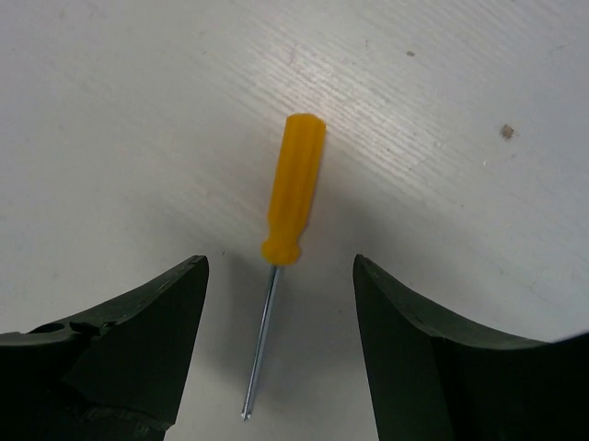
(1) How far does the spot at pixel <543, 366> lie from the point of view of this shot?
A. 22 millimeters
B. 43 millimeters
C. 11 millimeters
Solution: B
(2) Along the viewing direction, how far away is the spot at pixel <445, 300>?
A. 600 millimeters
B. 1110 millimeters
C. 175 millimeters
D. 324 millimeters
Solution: C
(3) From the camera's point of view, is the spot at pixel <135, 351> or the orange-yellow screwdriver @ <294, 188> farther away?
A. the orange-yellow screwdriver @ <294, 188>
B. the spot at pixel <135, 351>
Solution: A
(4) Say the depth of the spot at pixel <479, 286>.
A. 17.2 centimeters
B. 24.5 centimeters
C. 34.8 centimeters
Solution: A
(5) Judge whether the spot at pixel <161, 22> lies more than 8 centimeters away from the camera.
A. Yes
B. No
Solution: A
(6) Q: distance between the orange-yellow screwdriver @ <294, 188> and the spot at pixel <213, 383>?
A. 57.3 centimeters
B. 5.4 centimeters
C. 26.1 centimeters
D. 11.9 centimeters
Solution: D
